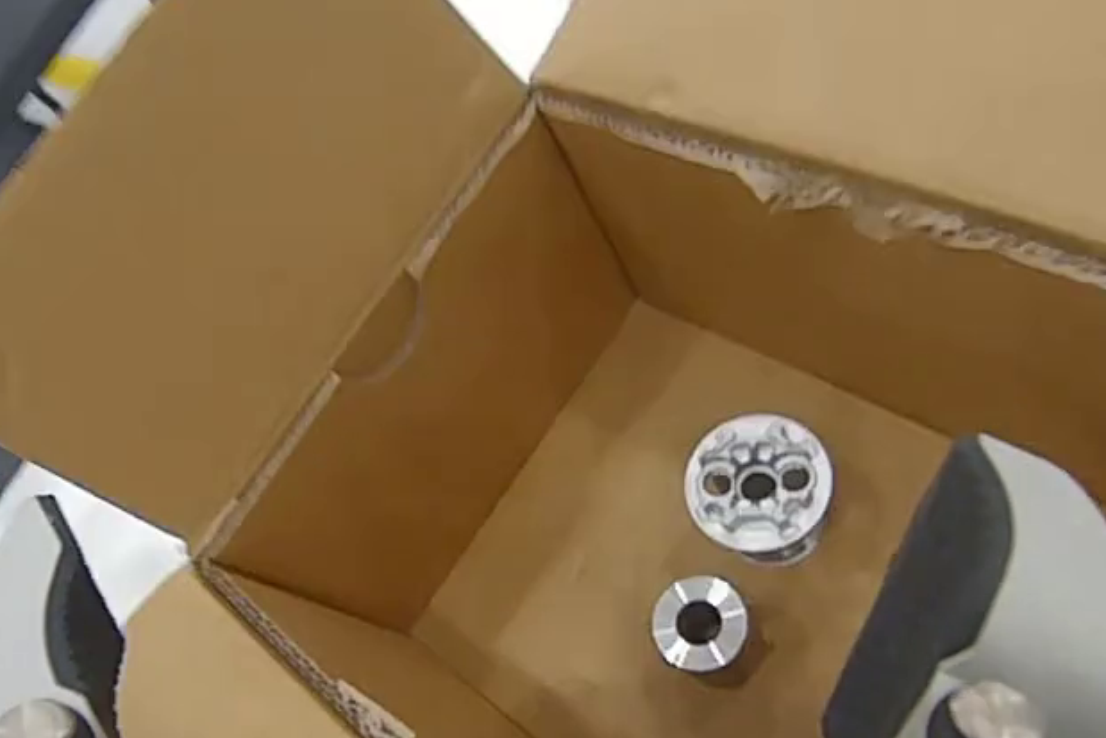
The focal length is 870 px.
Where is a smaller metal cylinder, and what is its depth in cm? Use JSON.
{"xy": [703, 629], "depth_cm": 35.1}
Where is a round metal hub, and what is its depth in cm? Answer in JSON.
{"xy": [758, 479], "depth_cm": 35.0}
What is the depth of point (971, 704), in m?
0.073
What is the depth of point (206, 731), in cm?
28.3
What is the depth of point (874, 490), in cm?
38.2
